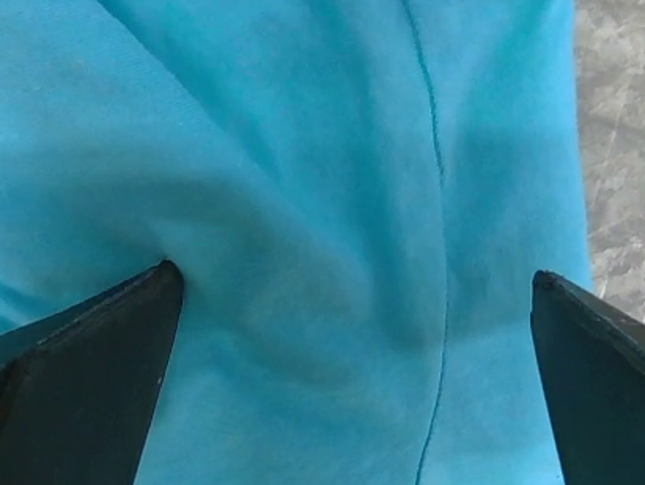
- how much behind point <620, 364> is point <194, 128>
Answer in inches. Just the number.
= 1.8
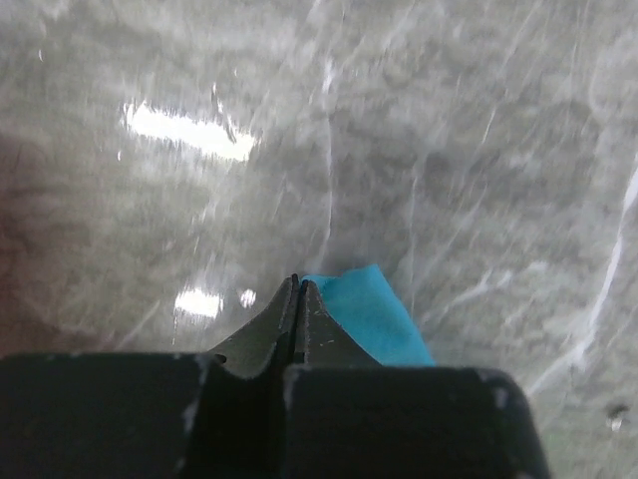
- how much behind point <85, 110> is point <603, 265>
Answer in inches. Just the number.
= 1.0
